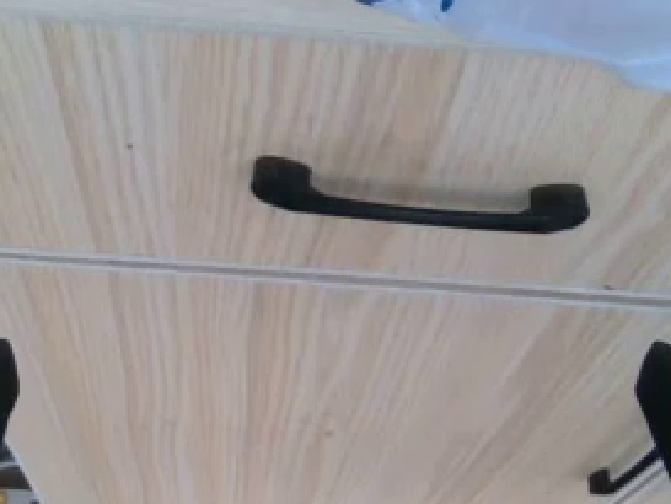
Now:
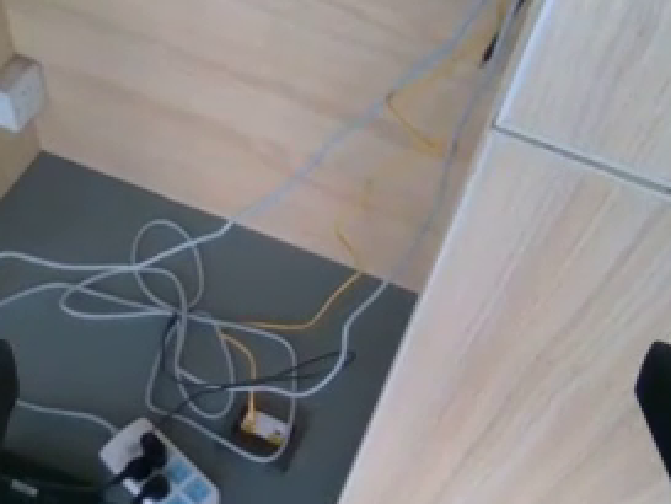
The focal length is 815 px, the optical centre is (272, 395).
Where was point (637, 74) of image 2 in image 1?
out of view
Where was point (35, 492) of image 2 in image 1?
out of view
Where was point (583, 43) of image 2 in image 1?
out of view
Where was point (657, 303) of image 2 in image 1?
[185, 353]
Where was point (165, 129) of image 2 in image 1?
out of view
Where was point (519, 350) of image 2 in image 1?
[108, 420]
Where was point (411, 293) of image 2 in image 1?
hidden
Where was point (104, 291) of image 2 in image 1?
out of view
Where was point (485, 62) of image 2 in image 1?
hidden
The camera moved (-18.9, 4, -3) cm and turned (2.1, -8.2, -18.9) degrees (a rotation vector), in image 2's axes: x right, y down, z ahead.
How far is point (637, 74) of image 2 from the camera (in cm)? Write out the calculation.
In image 1: out of view, so can't triangulate
Depth ≈ 34.4 cm
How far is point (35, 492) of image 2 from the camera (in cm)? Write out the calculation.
In image 1: out of view, so can't triangulate
Depth ≈ 95.1 cm
